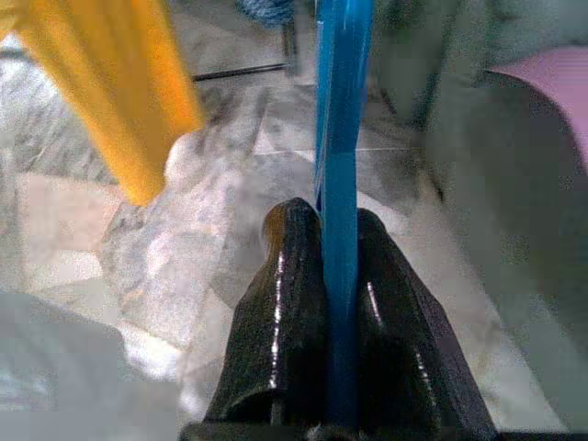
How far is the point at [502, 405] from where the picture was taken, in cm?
74.3 cm
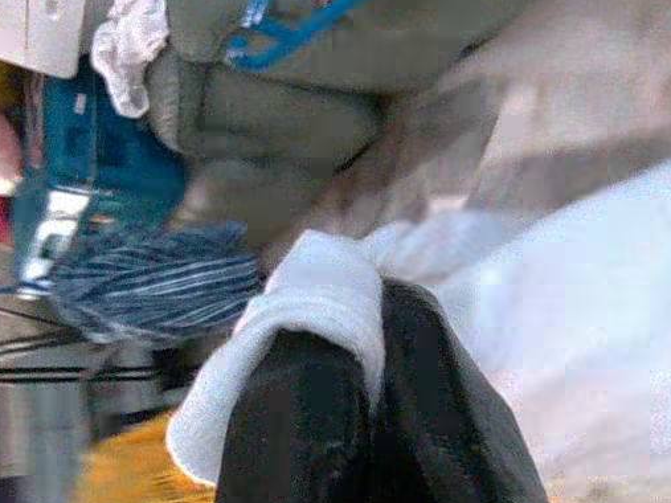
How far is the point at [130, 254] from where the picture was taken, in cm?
76.8 cm
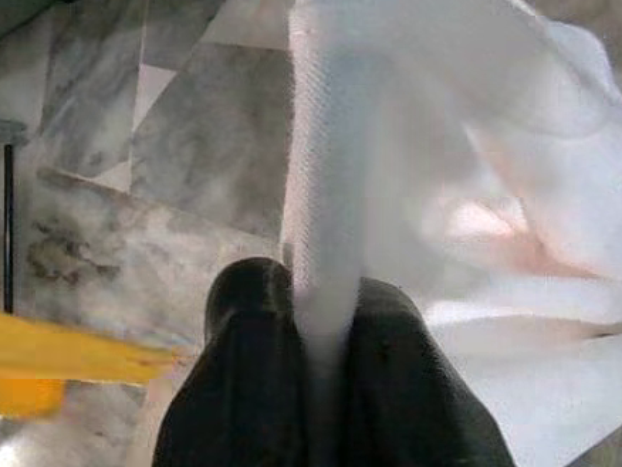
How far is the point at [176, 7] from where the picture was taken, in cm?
107.8 cm
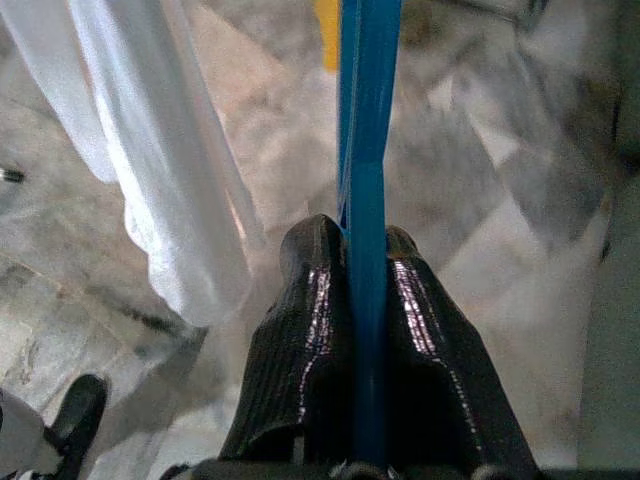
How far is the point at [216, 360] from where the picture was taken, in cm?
73.7 cm
